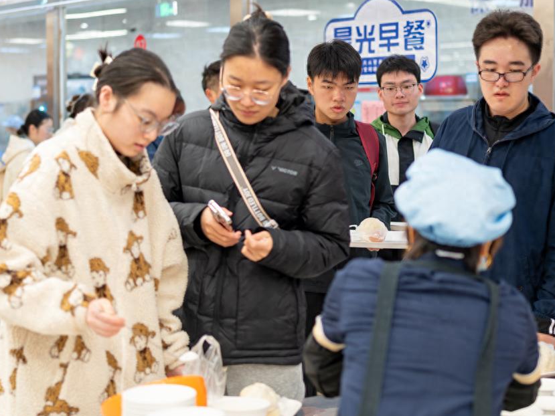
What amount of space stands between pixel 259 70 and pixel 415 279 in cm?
93

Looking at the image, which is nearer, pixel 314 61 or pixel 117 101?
pixel 117 101

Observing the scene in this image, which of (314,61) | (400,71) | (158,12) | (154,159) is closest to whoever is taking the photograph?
(154,159)

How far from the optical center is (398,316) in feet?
4.79

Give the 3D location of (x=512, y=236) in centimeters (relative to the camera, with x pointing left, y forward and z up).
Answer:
(-70, 252, -8)

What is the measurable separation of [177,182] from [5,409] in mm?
778

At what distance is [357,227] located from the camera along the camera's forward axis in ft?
11.0

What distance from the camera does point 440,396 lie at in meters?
1.43

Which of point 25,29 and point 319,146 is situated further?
point 25,29

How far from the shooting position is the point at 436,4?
5.48 metres

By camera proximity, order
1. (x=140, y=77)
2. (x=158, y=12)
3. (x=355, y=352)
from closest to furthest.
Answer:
(x=355, y=352)
(x=140, y=77)
(x=158, y=12)

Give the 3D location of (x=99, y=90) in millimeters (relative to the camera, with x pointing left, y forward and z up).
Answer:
(428, 2062, 282)

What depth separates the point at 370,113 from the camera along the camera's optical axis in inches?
228

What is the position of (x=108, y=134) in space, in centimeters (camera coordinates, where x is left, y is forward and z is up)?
(40, 205, 18)

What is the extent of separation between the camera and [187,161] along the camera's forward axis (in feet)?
7.92

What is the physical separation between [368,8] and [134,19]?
2602 mm

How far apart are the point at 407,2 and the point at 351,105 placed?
7.59ft

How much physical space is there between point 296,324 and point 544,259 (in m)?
0.80

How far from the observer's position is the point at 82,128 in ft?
6.69

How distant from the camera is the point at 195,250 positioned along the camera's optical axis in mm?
2375

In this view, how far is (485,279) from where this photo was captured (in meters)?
1.50

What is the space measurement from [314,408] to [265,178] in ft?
2.04

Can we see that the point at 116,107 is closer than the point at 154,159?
Yes
